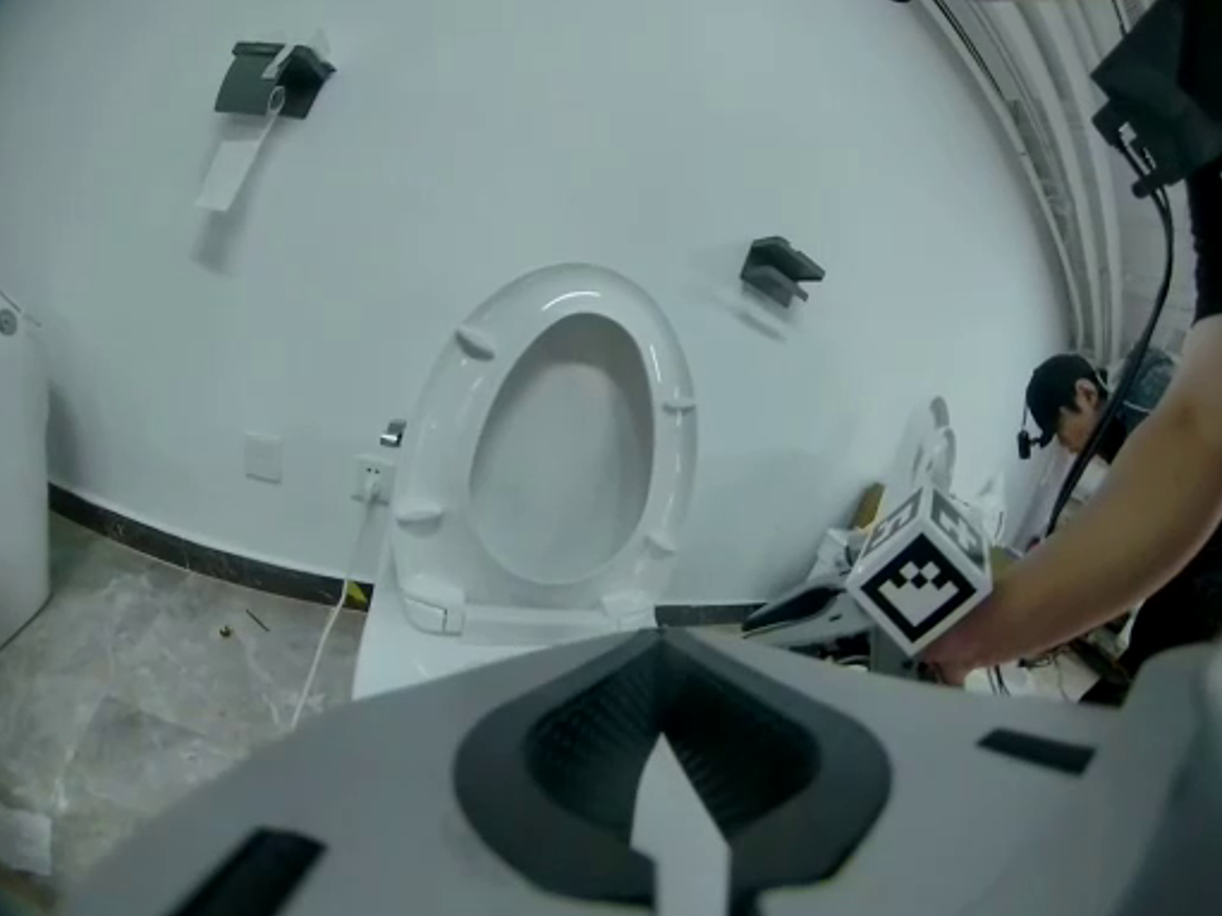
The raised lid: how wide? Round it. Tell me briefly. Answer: 34 centimetres or so.
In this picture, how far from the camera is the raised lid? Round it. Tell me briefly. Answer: About 45 centimetres from the camera.
